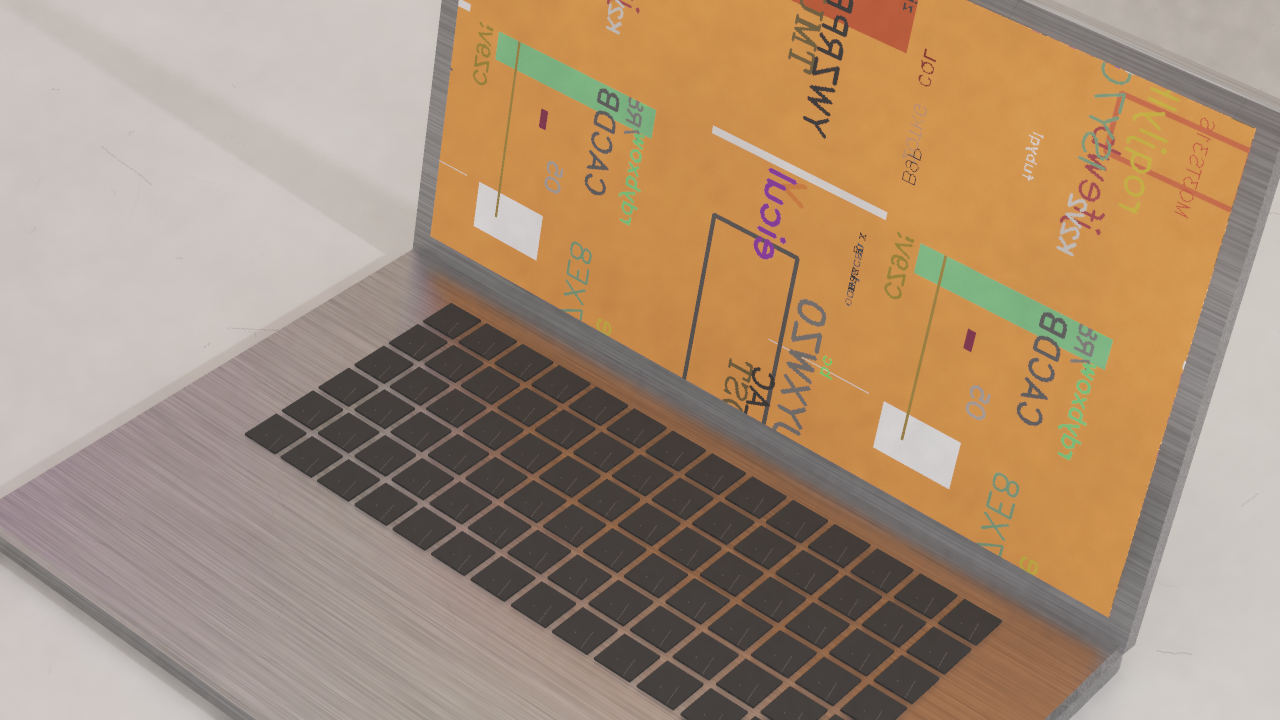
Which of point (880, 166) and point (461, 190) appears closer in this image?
point (880, 166)

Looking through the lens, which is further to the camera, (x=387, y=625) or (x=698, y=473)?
(x=698, y=473)

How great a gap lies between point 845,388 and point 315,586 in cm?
20.2

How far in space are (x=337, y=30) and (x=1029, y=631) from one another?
482 millimetres

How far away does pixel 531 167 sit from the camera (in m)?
1.017

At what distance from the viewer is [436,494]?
0.956 m

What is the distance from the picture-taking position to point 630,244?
39.26 inches

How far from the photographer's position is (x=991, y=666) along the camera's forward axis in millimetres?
902

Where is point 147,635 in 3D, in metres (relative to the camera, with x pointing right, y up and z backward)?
(-0.167, -0.093, -0.894)

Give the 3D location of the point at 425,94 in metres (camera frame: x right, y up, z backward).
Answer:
(-0.096, 0.119, -1.186)

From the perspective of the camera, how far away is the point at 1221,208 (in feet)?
2.720

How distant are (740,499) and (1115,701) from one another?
0.153m

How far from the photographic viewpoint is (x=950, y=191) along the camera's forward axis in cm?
89.4

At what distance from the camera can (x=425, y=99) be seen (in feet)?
3.881

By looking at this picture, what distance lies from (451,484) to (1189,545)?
273mm

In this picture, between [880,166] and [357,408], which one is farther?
[357,408]

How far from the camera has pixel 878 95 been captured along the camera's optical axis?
900 mm

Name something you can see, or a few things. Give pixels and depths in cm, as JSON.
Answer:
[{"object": "laptop", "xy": [711, 382], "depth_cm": 99.4}]
